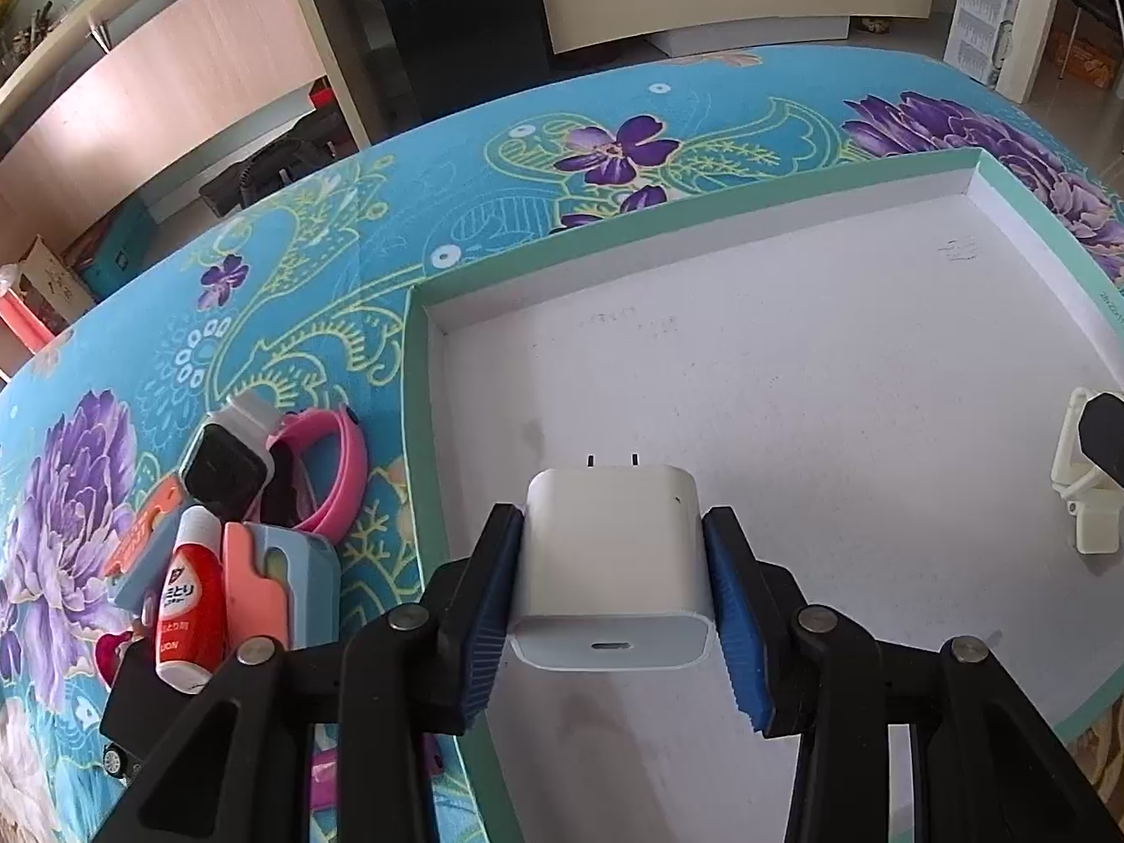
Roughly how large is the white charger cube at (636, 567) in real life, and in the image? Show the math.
Actual size ≈ 3.9 cm
Endpoints: (518, 571), (706, 565)
Apparent size = √((706 - 518)² + (571 - 565)²) = 188 px
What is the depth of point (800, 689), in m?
0.07
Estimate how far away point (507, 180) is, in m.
0.26
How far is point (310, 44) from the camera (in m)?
0.91
